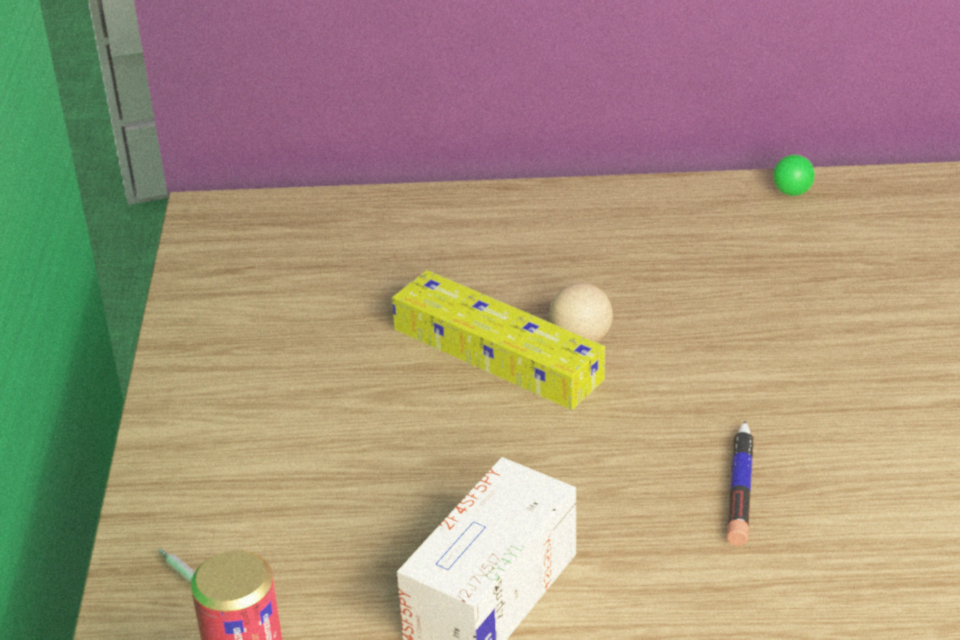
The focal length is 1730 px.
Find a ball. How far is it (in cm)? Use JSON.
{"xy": [793, 175], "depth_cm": 165.3}
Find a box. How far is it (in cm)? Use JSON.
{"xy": [500, 339], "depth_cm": 146.0}
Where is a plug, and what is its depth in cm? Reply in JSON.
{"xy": [178, 565], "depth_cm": 130.4}
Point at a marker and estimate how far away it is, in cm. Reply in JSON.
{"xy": [740, 487], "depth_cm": 134.0}
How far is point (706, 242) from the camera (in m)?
1.62
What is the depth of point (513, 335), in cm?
146.4
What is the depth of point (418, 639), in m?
1.24
